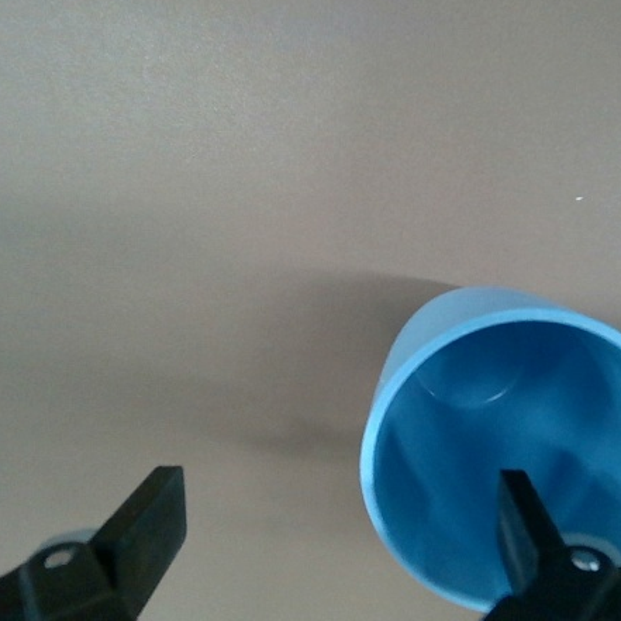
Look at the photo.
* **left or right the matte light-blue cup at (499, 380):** right
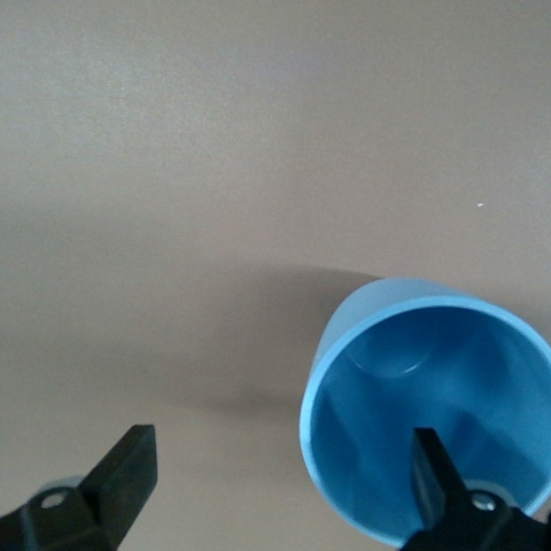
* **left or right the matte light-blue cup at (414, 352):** right
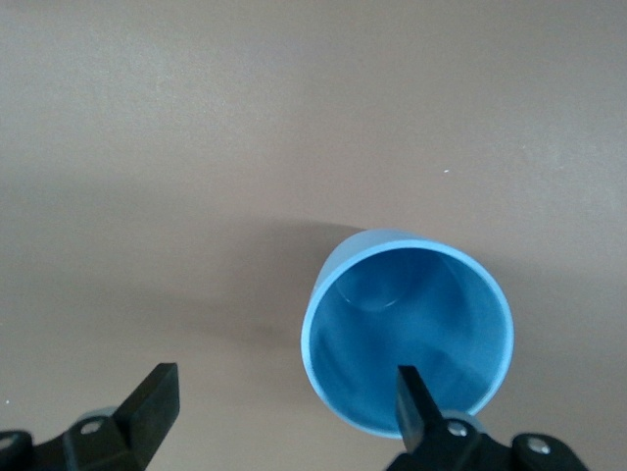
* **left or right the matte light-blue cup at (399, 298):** right
